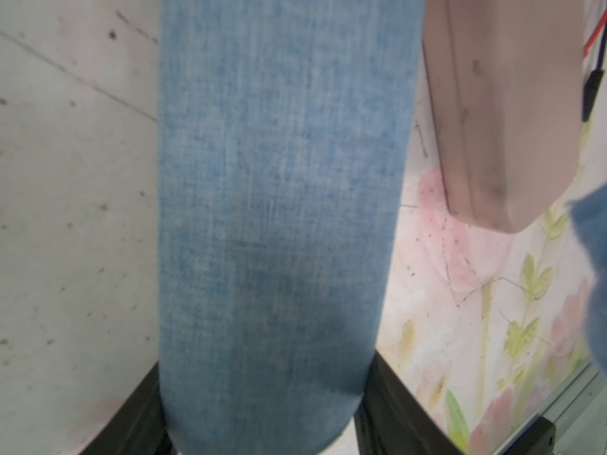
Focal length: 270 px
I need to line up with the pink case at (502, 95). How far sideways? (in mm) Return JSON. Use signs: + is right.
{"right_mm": 88}
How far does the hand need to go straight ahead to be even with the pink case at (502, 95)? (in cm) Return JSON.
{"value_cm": 4.6}
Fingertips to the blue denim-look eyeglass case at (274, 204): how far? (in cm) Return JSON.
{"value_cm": 6.4}
